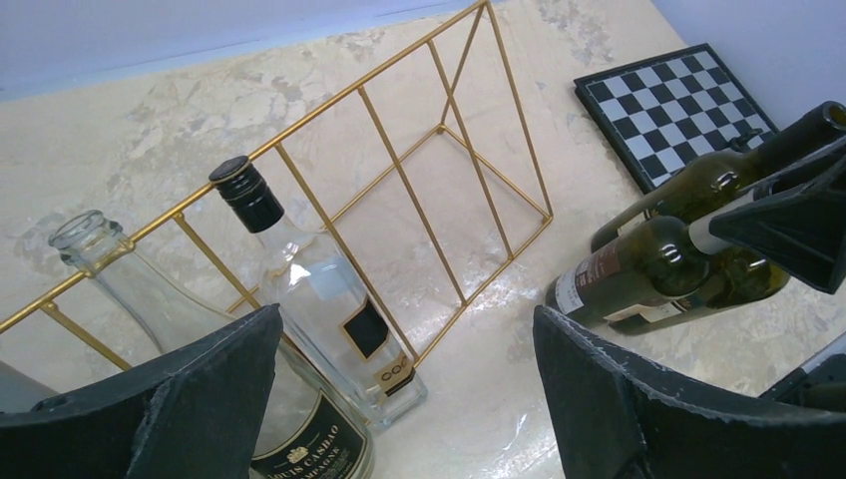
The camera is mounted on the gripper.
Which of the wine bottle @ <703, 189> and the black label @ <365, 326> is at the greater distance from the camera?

The wine bottle

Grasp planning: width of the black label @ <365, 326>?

~3.0 cm

